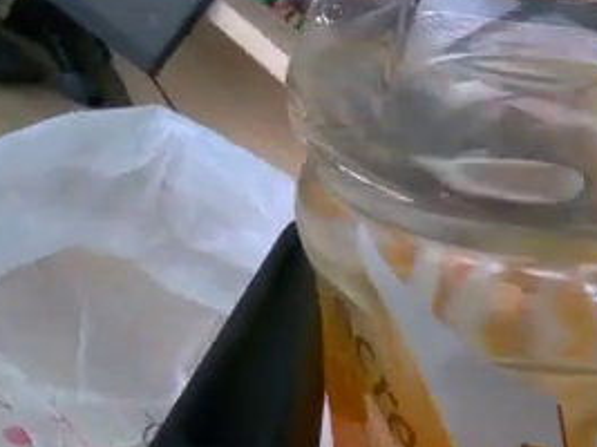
distance camera to the point at 39,242 = 45 centimeters
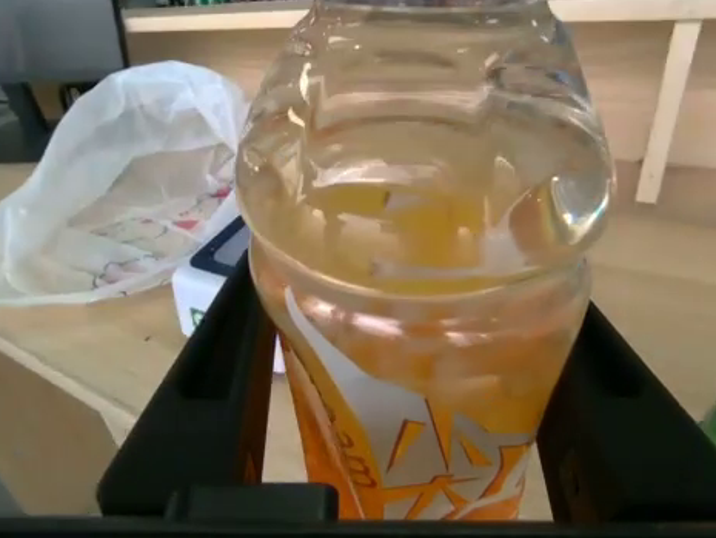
distance camera to the point at 624,379 = 9 centimeters
